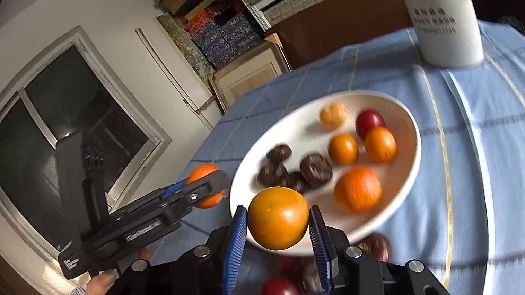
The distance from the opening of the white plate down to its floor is 3.2 centimetres.
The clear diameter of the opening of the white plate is 24.6 centimetres.
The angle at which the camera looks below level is 28°.
